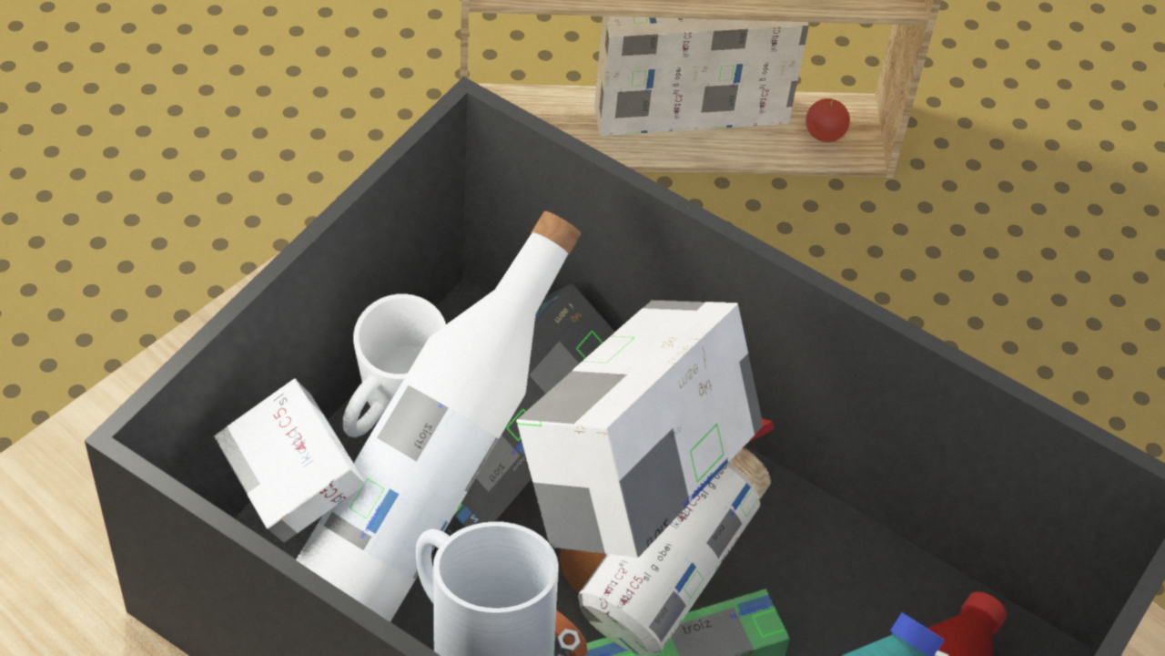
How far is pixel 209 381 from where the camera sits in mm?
1347

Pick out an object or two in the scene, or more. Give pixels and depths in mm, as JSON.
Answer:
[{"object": "box", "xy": [641, 426], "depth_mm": 1231}, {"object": "mug", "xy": [390, 351], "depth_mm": 1500}]

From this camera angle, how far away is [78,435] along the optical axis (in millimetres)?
1531

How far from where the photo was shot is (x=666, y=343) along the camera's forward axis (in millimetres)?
1290

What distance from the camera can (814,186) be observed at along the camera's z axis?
297.1cm

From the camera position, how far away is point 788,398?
148.4cm

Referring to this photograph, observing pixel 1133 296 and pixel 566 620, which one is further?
pixel 1133 296

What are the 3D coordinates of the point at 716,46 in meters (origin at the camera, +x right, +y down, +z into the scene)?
(0.191, -0.401, 2.873)

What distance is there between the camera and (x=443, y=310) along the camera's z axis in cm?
161.9

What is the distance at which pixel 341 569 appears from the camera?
133.0 centimetres

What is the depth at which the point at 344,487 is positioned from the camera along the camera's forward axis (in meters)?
1.331

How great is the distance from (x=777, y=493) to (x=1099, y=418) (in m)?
1.335

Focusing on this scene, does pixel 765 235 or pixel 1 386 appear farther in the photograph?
pixel 765 235

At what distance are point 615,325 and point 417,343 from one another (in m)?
0.160

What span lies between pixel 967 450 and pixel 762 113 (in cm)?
165.2

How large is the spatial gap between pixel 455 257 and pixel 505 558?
1.228ft

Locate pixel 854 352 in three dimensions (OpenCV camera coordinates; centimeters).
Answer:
(18.9, 1.7, 140.1)

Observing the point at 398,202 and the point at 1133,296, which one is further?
the point at 1133,296
